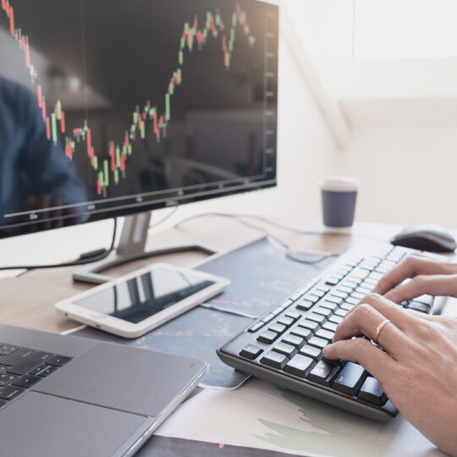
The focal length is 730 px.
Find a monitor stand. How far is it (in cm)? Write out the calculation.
Pixel: (132, 250)
Endpoints: (73, 274), (201, 244)
Size in pixels = √((201 - 73)² + (274 - 244)²) = 131 px
Real size ≈ 20.2 cm
Depth = focal length × real size / size in pixels = 730 × 20.2 / 131 = 112.6 cm
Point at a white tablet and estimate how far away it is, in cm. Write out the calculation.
Pixel: (142, 299)
Endpoints: (66, 316), (228, 280)
Size in pixels = √((228 - 66)² + (316 - 280)²) = 166 px
Real size ≈ 21.2 cm
Depth = focal length × real size / size in pixels = 730 × 21.2 / 166 = 93.2 cm
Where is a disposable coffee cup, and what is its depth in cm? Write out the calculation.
Pixel: (338, 200)
Endpoints: (338, 176), (338, 227)
Size in pixels = 227 - 176 = 51 px
Real size ≈ 9.2 cm
Depth = focal length × real size / size in pixels = 730 × 9.2 / 51 = 131.7 cm
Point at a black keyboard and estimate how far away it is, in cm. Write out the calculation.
Pixel: (315, 329)
Endpoints: (267, 380), (410, 251)
Size in pixels = √((410 - 267)² + (380 - 251)²) = 193 px
Real size ≈ 20.7 cm
Depth = focal length × real size / size in pixels = 730 × 20.7 / 193 = 78.3 cm
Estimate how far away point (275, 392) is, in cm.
76.3
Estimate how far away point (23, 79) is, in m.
0.875
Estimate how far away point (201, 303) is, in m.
0.952
